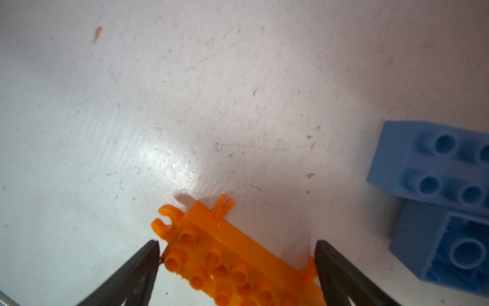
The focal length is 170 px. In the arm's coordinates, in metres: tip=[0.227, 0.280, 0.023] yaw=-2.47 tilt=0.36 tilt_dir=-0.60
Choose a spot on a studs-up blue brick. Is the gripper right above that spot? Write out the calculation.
Studs-up blue brick: at (430, 165)
Going straight down, the gripper lands at: (238, 250)
Error right in the image ≈ 0.085 m
Error up in the image ≈ 0.049 m
Image right, in the arm's axes = (cos(yaw), sin(yaw)) = (cos(-2.47), sin(-2.47)) = (-0.783, -0.622)
Image up, in the arm's axes = (-sin(yaw), cos(yaw)) = (0.622, -0.783)
Move = error right * image right + error up * image up = 0.085 * (-0.783, -0.622) + 0.049 * (0.622, -0.783) = (-0.036, -0.091) m
Target = tip + move = (0.227, 0.280) + (-0.036, -0.091) = (0.191, 0.189) m
Length of the move = sqrt((-0.036)^2 + (-0.091)^2) = 0.098 m
Lined up (within 0.02 m)? 0.098 >= 0.02, so no
